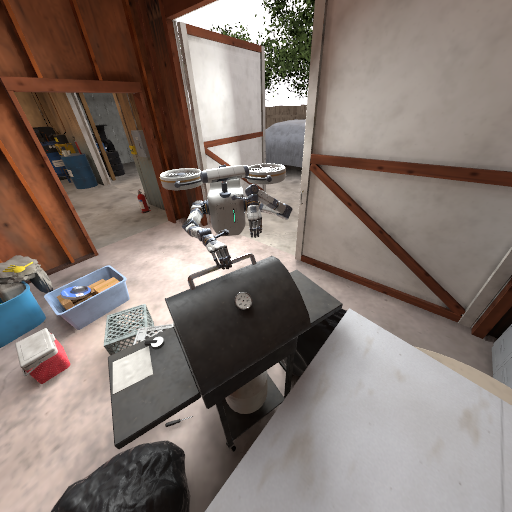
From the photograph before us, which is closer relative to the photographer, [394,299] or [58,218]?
[394,299]

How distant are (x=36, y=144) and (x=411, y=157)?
12.766 ft

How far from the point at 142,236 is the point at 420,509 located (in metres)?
4.21

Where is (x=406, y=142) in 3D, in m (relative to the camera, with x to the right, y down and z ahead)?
(1.223, -0.922, 1.787)

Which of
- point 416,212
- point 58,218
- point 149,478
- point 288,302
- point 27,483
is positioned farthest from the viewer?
point 58,218

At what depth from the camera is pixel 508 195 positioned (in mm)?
1563

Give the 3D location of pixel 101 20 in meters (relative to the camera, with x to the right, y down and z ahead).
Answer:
(-1.867, -2.846, 2.658)

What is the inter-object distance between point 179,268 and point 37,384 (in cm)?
169.2

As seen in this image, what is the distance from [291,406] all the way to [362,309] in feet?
5.52

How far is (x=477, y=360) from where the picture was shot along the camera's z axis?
1836 millimetres

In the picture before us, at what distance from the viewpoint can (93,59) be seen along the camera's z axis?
8.704 feet

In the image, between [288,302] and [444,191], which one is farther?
[444,191]

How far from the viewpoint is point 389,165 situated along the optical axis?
189.9 centimetres

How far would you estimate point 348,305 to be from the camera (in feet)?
7.82

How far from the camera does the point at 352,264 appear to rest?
260.5 centimetres

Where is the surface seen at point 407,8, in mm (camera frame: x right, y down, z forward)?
(1013, -1655, 1471)

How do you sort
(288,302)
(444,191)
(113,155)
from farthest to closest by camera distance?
1. (113,155)
2. (444,191)
3. (288,302)

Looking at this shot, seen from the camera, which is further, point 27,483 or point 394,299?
point 394,299

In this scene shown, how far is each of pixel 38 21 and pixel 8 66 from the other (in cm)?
57.8

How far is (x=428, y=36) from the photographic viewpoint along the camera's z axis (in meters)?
1.47

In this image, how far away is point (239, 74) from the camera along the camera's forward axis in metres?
3.68

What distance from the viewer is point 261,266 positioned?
101.7 cm

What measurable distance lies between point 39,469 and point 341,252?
3009 millimetres
